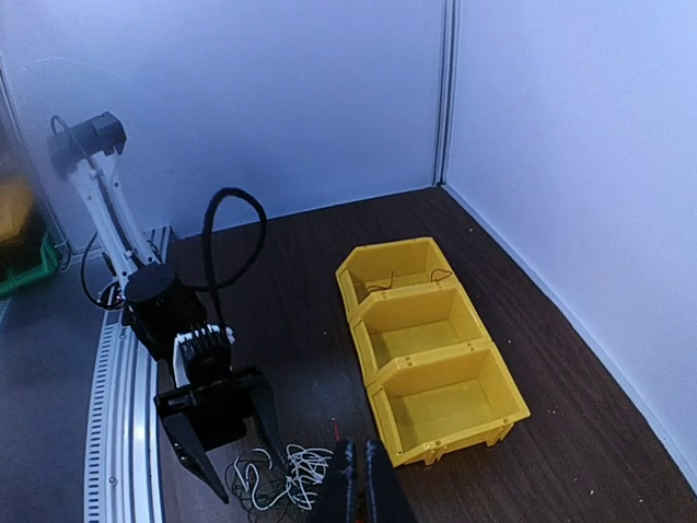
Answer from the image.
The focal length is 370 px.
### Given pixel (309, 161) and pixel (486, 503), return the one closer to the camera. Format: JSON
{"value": "pixel (486, 503)"}

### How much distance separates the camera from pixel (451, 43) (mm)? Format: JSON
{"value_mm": 746}

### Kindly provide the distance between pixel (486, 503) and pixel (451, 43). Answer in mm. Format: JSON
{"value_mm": 899}

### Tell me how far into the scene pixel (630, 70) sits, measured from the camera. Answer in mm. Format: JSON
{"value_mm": 367}

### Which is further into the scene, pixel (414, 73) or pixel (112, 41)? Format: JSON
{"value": "pixel (414, 73)"}

